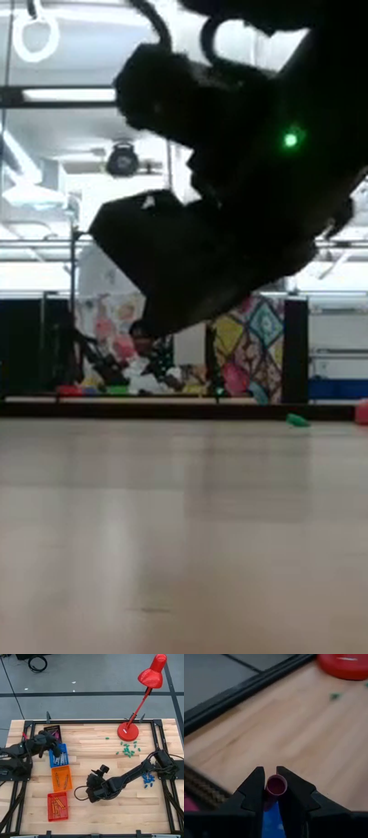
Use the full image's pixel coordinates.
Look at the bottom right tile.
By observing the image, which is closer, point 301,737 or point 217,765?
point 217,765

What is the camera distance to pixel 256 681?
38.2 centimetres

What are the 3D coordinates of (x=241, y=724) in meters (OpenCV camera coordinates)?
(-0.063, -0.039, 0.322)

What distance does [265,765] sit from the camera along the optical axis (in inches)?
10.66

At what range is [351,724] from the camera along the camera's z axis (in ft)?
1.137

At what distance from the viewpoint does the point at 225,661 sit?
2.172 m

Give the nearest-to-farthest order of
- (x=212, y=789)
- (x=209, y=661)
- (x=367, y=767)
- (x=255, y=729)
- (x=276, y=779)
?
(x=276, y=779) → (x=212, y=789) → (x=367, y=767) → (x=255, y=729) → (x=209, y=661)

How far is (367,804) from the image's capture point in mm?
249

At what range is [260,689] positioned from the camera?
389 mm

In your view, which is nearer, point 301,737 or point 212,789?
point 212,789

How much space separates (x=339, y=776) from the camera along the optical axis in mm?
272

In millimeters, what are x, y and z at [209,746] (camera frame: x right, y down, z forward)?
(-107, 1, 282)

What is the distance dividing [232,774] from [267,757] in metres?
0.060

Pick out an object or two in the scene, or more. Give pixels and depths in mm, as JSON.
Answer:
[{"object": "magenta crayon", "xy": [276, 785], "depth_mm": 86}]

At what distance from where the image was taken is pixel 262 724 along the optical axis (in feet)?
1.072

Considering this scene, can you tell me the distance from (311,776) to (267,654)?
2.454 metres

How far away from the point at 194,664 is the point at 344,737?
226.0 cm

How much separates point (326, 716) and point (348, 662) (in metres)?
0.193
